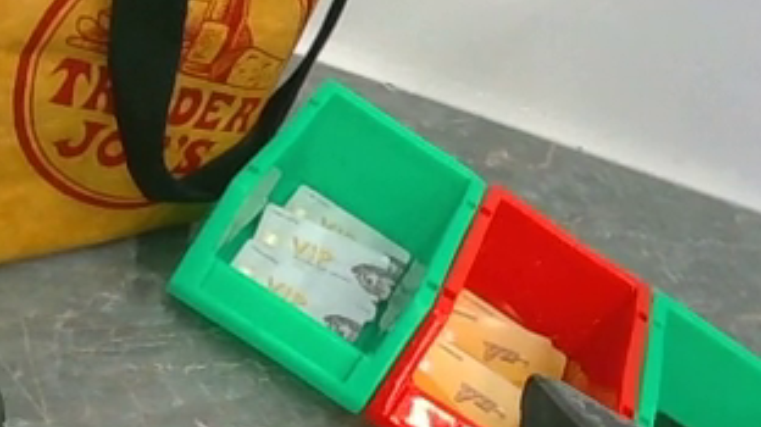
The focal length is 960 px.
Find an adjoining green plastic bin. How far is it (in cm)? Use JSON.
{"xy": [342, 147], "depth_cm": 60.8}
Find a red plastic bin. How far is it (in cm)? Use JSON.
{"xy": [520, 259], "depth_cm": 60.3}
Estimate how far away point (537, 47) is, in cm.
80.9
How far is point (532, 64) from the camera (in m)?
0.82
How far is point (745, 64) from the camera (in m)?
0.84
